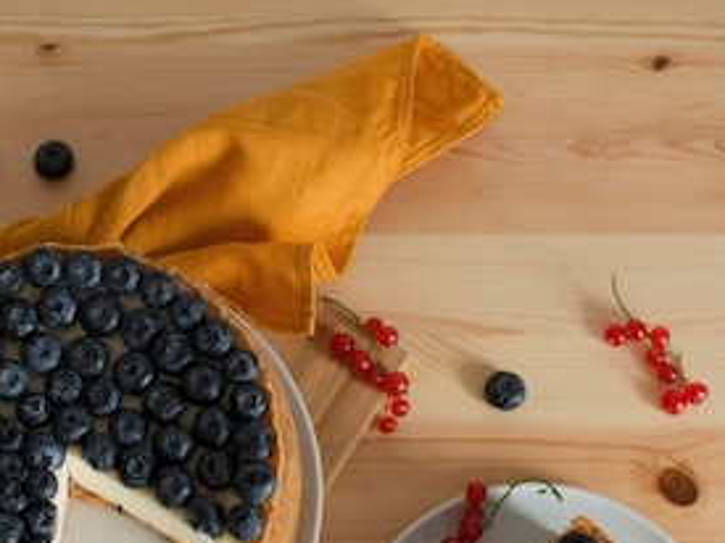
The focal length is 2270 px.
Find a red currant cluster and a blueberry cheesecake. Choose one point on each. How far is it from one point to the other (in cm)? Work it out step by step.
Red currant cluster: pixel (657, 357), depth ≈ 108.4 cm
Blueberry cheesecake: pixel (59, 436), depth ≈ 99.1 cm
Gap across the image ≈ 28.1 cm
Depth gap = 108.4 - 99.1 = 9.3 cm
Straight-line distance = sqrt(gap across the image^2 + depth gap^2) = sqrt(28.1^2 + 9.3^2) = 29.6 cm
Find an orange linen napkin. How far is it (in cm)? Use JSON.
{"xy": [172, 212], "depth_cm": 106.8}
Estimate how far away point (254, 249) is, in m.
1.045
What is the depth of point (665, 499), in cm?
107.3
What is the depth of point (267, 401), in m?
0.988
